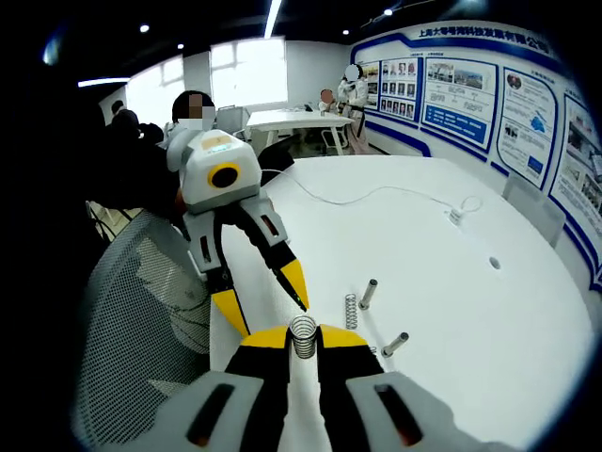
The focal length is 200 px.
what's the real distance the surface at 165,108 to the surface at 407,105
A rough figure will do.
About 506 cm.
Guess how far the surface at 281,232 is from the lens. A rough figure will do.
About 19 cm.
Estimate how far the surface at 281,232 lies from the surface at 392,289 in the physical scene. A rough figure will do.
About 21 cm.
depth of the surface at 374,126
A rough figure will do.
About 335 cm.
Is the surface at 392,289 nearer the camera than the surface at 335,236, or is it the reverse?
The surface at 392,289.
